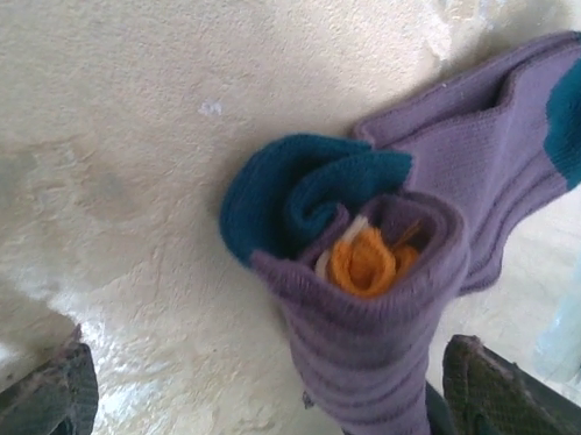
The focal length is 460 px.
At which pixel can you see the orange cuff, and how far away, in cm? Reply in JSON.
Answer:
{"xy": [365, 262], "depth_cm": 10.0}

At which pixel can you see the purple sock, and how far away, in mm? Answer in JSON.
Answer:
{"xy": [382, 315], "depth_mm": 90}

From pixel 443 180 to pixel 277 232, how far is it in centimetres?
6.0

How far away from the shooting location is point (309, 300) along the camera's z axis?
0.300 feet

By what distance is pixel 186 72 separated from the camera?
0.301 ft

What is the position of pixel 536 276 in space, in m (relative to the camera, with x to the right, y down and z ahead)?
(0.153, 0.037, 0.293)

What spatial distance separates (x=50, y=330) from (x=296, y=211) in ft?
0.190

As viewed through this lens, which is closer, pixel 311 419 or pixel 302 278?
pixel 302 278

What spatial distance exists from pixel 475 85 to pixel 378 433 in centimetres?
10.9

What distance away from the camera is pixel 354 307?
3.50 inches

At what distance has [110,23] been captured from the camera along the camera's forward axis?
0.079 m

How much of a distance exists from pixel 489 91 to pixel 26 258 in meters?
0.143

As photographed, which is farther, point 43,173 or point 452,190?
point 452,190

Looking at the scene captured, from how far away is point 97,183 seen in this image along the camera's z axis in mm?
87

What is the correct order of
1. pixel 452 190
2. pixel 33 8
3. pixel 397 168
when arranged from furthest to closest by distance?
pixel 452 190
pixel 397 168
pixel 33 8

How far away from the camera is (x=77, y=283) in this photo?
0.091 meters

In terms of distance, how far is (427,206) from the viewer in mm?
111

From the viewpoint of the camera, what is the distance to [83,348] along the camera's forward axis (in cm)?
8.9

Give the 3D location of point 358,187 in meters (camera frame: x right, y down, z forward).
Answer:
(0.016, -0.007, 0.112)
